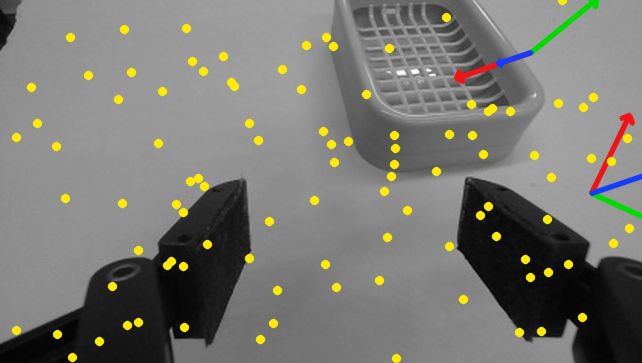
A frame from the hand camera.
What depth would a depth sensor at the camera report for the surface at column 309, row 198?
15.2 cm.

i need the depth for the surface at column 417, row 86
17.2 cm.

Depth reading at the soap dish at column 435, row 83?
17.8 cm.

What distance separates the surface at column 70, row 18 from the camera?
22.7 cm.

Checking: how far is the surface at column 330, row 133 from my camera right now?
17.4 cm.

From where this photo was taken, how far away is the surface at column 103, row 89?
18.9 cm.

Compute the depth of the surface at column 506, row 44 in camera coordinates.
17.0 cm.

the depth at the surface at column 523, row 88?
15.4 cm.

